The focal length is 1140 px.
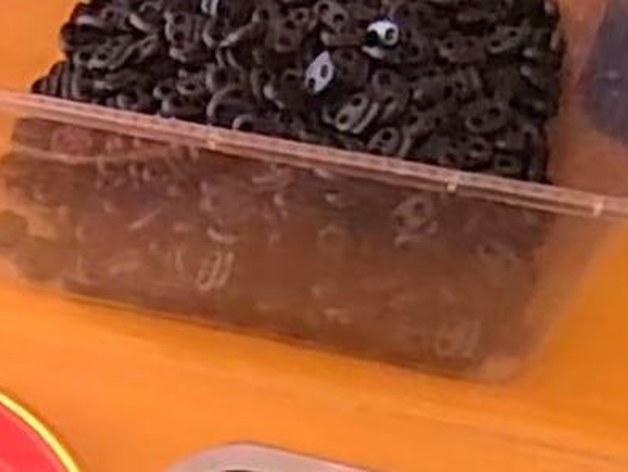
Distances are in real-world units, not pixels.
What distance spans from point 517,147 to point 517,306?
8.8cm

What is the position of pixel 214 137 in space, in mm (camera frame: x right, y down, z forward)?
(-33, -33, 376)

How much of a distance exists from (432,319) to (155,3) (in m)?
0.23

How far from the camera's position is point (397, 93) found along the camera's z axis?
1.725 feet

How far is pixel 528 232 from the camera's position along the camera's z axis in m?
0.50

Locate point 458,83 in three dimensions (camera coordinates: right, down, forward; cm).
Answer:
(7.0, -7.4, 55.0)

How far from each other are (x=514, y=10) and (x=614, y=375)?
21.0cm

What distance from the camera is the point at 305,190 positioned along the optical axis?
492mm

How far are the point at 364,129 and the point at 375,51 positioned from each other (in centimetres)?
5.0

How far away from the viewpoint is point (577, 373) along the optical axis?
53.1cm

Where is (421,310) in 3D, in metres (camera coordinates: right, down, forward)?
(0.045, 0.031, 0.488)

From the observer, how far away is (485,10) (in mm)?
616

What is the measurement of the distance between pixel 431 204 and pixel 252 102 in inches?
3.65

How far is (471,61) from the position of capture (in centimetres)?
56.7

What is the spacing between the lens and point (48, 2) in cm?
62.4

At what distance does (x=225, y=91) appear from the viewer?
20.44 inches

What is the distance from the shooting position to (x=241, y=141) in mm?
376
